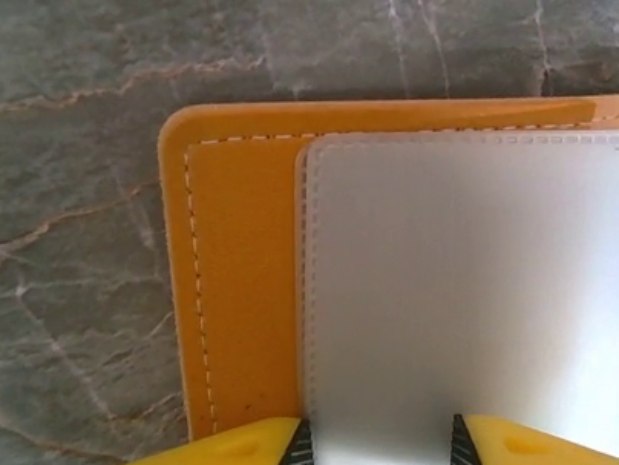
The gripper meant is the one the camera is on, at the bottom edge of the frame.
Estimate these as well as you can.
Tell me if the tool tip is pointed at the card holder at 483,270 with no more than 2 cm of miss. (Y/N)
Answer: N
